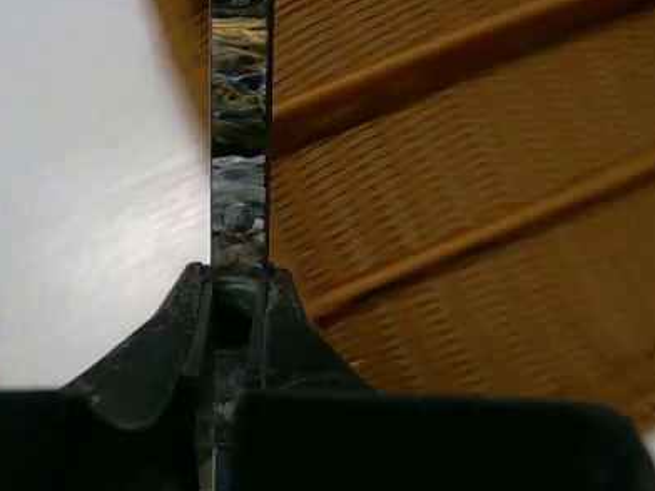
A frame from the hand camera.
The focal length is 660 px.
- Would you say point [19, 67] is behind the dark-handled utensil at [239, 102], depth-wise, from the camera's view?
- yes
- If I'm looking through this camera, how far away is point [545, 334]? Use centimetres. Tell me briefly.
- About 34.5 cm.
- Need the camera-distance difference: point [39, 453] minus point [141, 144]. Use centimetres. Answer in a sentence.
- Depth difference is -31.4 cm.
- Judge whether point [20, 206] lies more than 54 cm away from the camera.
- no
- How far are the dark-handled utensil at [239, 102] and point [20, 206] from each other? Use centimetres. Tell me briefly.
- 27.0 cm or so.
